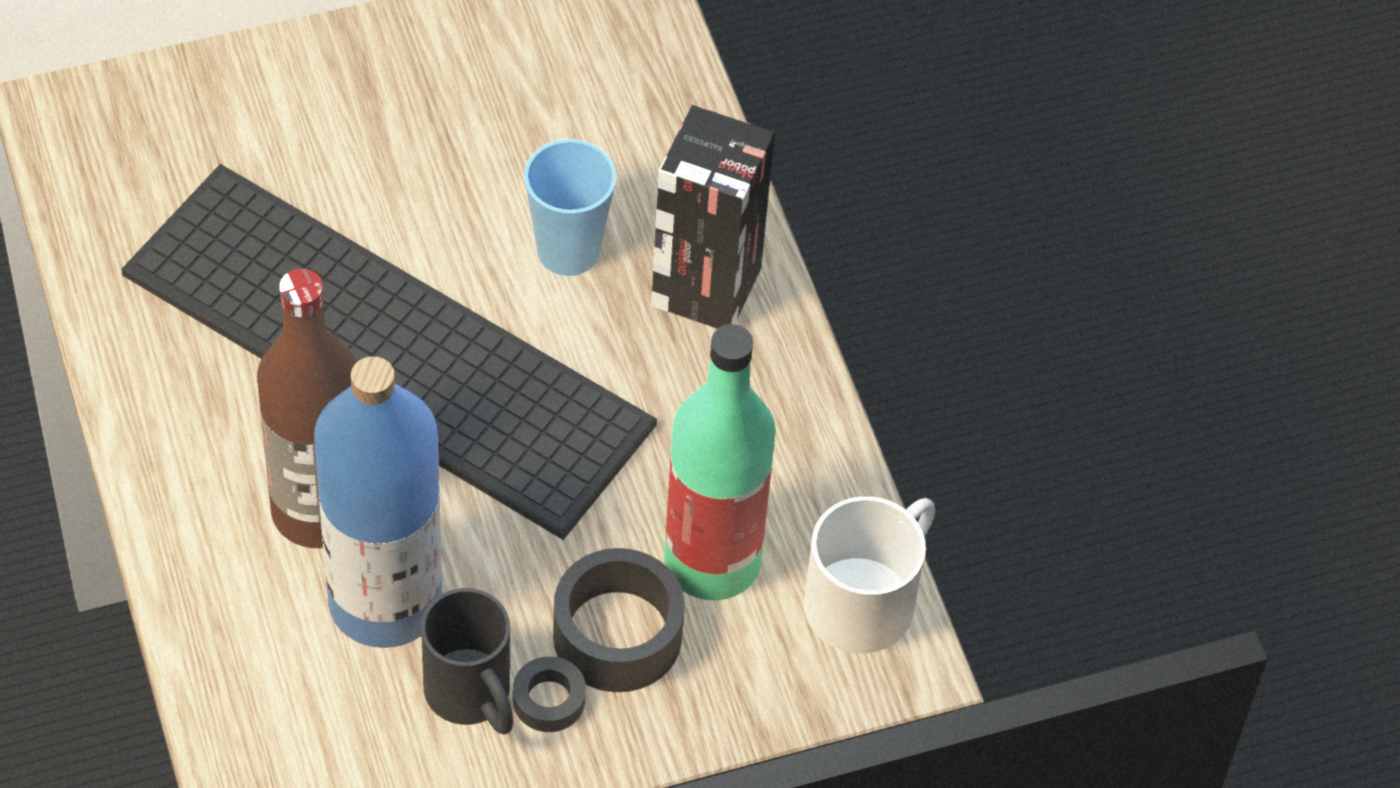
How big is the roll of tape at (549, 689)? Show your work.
Real span ≈ 6.0 cm
Endpoints: (549, 656), (549, 732)
Span in pixels = 732 - 656 = 76 px
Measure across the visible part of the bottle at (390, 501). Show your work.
Real span ≈ 8.6 cm
Endpoints: (320, 504), (439, 500)
Span in pixels = sqrt((439 - 320)^2 + (504 - 500)^2) = 119 px
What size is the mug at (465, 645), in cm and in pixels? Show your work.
Real span ≈ 10.6 cm
Endpoints: (463, 588), (469, 724)
Span in pixels = sqrt((469 - 463)^2 + (724 - 588)^2) = 136 px
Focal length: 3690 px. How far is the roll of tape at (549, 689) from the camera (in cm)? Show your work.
Distance from the camera = focal length * real span / span in pixels = 3690 * 6.0 / 76 = 291.3 cm
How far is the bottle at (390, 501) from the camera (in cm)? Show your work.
Distance from the camera = focal length * real span / span in pixels = 3690 * 8.6 / 119 = 266.7 cm
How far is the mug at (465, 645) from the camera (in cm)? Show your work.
Distance from the camera = focal length * real span / span in pixels = 3690 * 10.6 / 136 = 287.6 cm
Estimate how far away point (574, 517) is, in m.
2.86
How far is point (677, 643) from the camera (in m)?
2.79
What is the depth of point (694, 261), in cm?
291.6
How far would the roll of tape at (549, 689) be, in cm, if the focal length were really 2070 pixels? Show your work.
Distance from the camera = focal length * real span / span in pixels = 2070 * 6.0 / 76 = 163.4 cm
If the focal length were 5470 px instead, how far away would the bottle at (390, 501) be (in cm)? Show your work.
Distance from the camera = focal length * real span / span in pixels = 5470 * 8.6 / 119 = 395.3 cm
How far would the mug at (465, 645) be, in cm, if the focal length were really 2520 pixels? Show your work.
Distance from the camera = focal length * real span / span in pixels = 2520 * 10.6 / 136 = 196.4 cm
